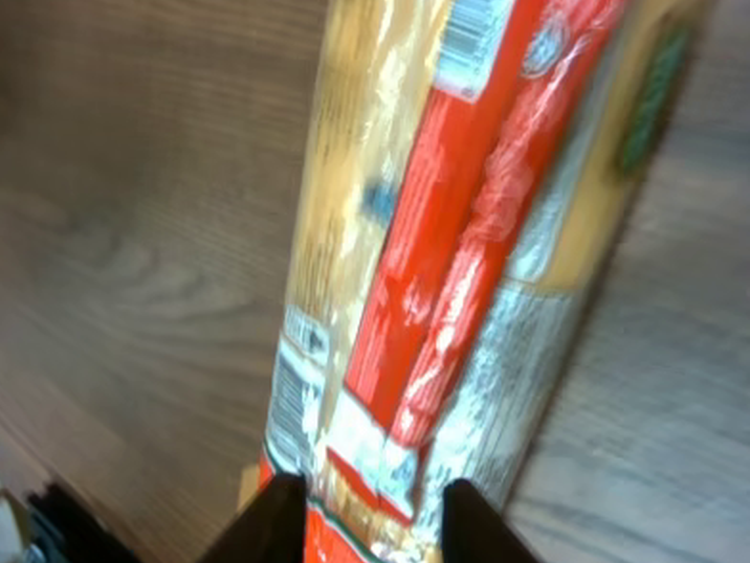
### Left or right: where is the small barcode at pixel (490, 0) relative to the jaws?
Right.

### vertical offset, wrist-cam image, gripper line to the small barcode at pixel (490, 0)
Up by 70 mm.

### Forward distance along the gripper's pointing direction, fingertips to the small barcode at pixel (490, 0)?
50 mm.

